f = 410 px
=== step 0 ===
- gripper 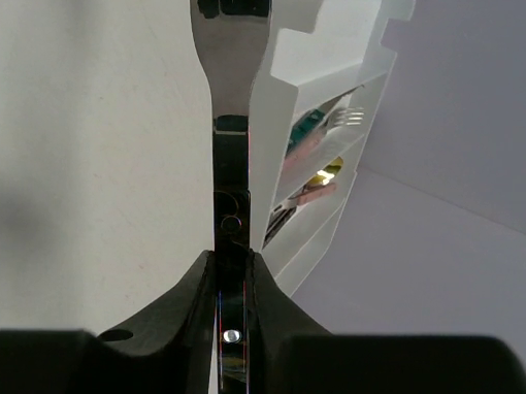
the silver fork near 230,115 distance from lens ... 12 centimeters
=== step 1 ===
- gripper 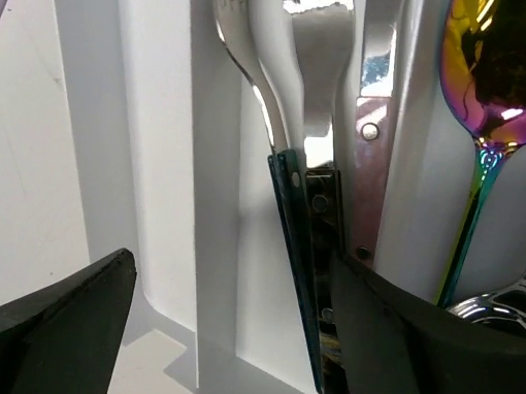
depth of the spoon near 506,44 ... 10 centimeters
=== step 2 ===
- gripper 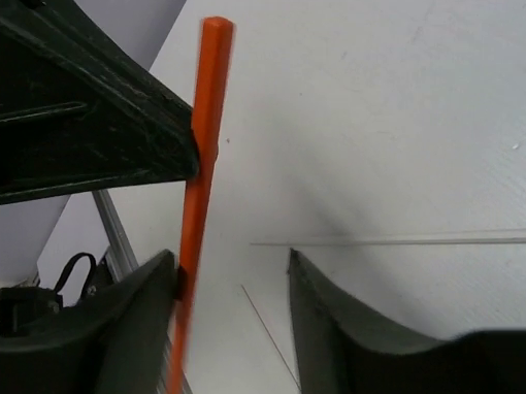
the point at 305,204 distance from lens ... 36 centimeters
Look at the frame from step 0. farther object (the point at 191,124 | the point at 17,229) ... the point at 191,124
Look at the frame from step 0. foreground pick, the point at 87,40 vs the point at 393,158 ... the point at 87,40
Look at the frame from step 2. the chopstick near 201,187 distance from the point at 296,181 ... 25 centimeters
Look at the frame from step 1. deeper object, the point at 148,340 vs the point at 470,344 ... the point at 148,340
